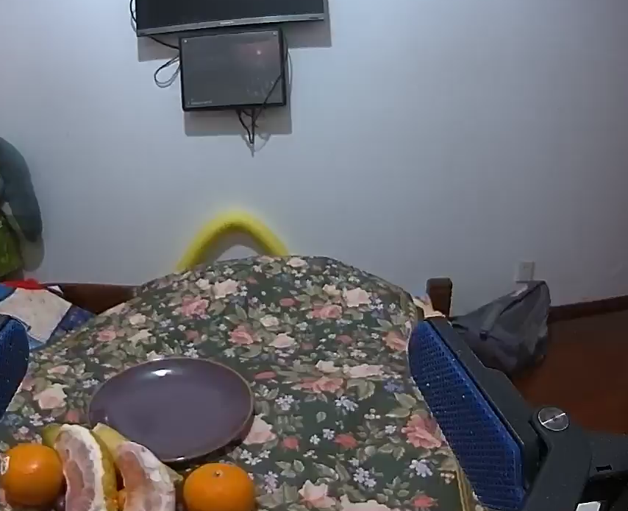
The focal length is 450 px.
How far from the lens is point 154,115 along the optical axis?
165.6 cm

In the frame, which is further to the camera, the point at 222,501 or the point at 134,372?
the point at 134,372

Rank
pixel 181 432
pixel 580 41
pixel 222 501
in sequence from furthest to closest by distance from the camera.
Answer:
1. pixel 580 41
2. pixel 181 432
3. pixel 222 501

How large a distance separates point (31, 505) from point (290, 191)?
1.524 meters

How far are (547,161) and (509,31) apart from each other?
555mm

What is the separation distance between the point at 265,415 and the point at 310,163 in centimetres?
132.8

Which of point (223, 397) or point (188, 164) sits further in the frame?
point (188, 164)

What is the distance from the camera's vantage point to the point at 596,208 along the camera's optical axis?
5.939 ft

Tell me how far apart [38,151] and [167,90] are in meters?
0.654

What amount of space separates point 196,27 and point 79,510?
1617 millimetres

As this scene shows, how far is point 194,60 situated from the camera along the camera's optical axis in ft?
5.010

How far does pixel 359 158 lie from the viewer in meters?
1.725

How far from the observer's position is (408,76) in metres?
1.634

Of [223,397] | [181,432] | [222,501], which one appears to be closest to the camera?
[222,501]

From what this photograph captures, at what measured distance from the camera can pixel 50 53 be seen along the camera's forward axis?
1.555 metres

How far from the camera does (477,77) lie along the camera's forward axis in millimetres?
1636

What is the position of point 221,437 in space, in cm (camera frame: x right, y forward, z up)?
(-9.1, 46.1, -20.0)

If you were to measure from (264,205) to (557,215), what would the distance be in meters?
1.289

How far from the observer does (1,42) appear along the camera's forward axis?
1.524 m

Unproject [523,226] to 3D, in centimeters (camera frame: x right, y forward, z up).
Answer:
(91.8, 182.6, 9.6)

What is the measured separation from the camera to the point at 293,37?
1582 mm

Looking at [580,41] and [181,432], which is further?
[580,41]

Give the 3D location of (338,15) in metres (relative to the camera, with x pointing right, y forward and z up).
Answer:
(0.126, 1.560, 0.892)
